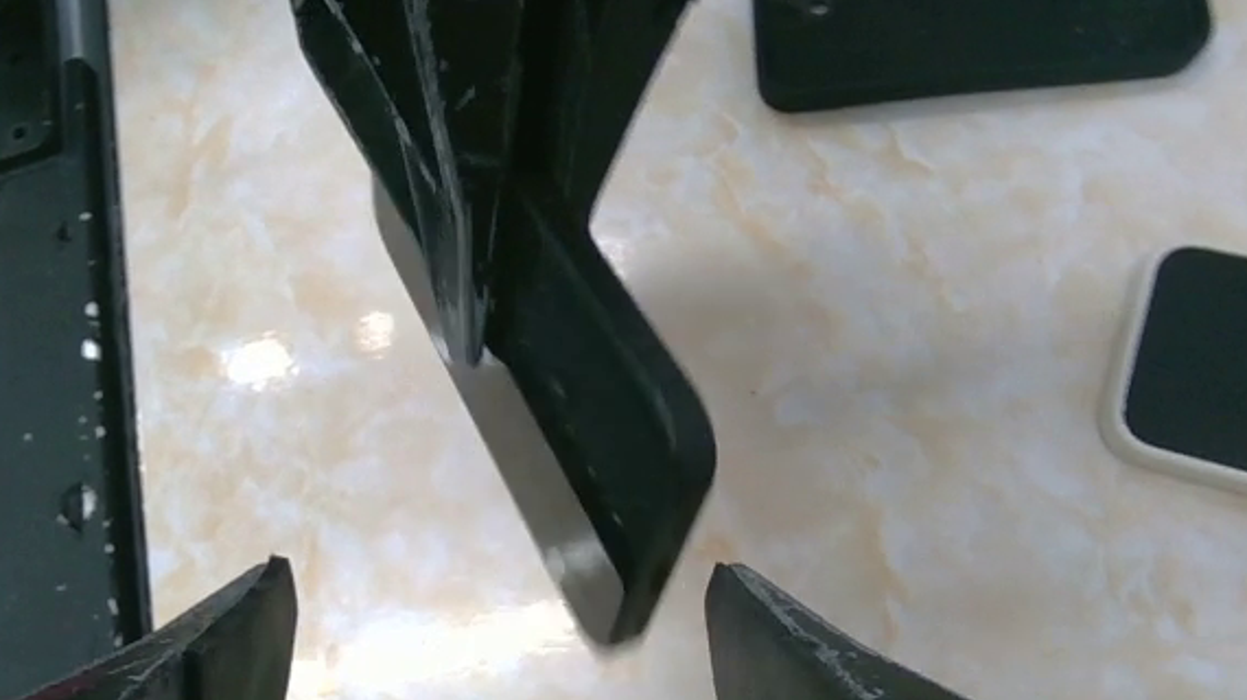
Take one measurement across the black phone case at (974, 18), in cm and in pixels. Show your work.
Real size ≈ 15.4 cm
Opposite edges: (755, 18), (1210, 18)
Apparent size = 1210 − 755 = 455 px
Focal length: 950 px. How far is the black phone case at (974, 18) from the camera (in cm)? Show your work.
Depth = focal length × real size / apparent size = 950 × 15.4 / 455 = 32.2 cm
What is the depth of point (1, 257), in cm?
40.6
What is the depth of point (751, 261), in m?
0.341
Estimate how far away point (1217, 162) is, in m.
0.315
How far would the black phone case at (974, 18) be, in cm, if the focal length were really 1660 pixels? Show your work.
Depth = focal length × real size / apparent size = 1660 × 15.4 / 455 = 56.2 cm
